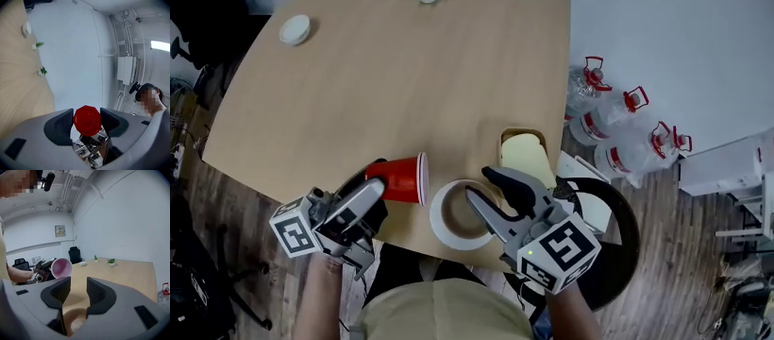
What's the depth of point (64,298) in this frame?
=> 0.07 m
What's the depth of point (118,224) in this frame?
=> 0.70 m
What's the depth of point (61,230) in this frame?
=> 2.00 m
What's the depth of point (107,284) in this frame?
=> 0.07 m
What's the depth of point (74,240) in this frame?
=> 2.33 m
